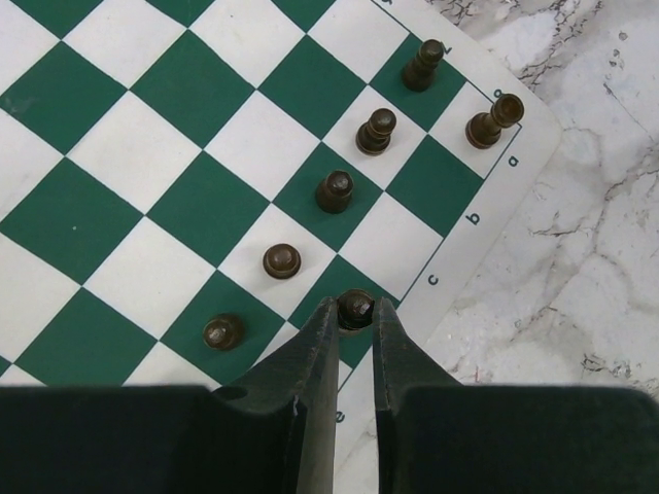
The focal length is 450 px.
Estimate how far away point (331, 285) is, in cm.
20.0
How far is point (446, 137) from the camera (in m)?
0.22
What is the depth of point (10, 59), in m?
0.18
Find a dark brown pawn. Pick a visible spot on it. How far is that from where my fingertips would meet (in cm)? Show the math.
Where the fingertips would meet: pixel (357, 309), depth ≈ 14.9 cm
Dark brown pawn: pixel (485, 126), depth ≈ 21.2 cm
Ahead = object depth - fingertip depth = 21.2 - 14.9 = 6.3 cm
Right of the fingertips ≈ 5.8 cm
Down from the fingertips ≈ -7.9 cm
Straight-line distance = √(ahead² + right² + down²) = √(6.3² + 5.8² + (-7.9)²) = 11.7 cm
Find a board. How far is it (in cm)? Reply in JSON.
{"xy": [151, 118], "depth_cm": 19.0}
